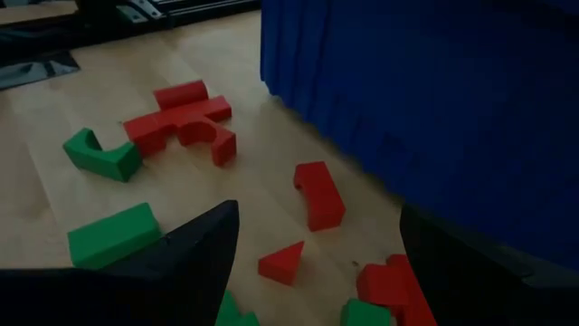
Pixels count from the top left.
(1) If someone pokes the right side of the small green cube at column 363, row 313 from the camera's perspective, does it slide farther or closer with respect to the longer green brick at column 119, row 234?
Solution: closer
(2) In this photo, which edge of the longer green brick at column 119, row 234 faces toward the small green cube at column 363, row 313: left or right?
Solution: right
